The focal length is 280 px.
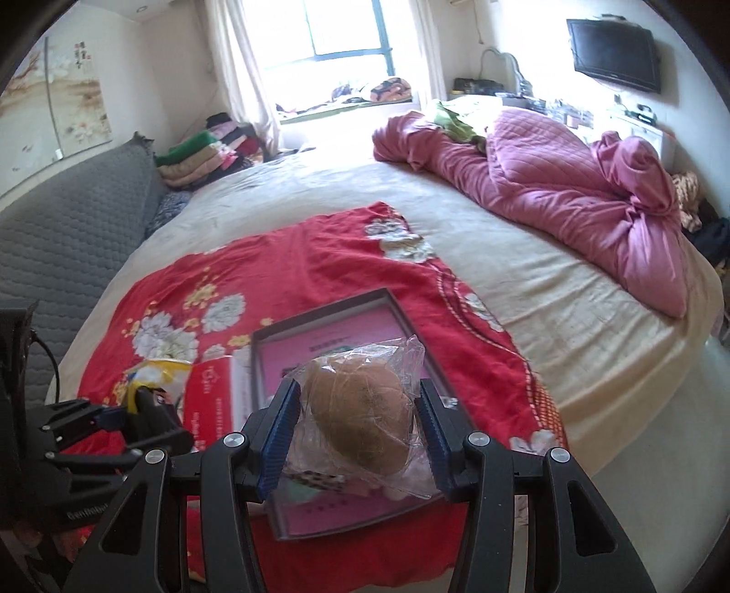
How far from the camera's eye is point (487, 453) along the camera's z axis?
0.226 feet

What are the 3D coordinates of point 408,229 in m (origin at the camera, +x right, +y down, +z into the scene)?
(0.112, -0.192, 0.629)

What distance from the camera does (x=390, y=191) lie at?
822mm

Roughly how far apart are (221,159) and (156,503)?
2.079m

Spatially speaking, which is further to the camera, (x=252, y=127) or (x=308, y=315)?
(x=252, y=127)

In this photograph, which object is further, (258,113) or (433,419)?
(258,113)

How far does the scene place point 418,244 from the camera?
57.5 centimetres

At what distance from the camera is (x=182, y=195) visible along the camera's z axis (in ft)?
4.623

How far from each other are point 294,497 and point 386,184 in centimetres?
89.9

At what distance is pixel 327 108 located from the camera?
2367 millimetres

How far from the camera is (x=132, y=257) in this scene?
92.9 cm

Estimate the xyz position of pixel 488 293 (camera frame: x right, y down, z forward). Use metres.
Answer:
(0.211, -0.030, 0.430)

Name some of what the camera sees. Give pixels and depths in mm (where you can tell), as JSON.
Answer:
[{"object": "rumpled pink quilt", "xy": [570, 183], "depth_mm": 510}, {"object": "grey headboard", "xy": [69, 228]}]

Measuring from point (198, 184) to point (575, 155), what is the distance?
6.817ft

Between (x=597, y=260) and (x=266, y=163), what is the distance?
1.796 meters

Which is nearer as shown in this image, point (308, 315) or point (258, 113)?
point (308, 315)

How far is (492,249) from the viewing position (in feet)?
1.708

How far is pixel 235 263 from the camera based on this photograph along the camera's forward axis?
25.60 inches
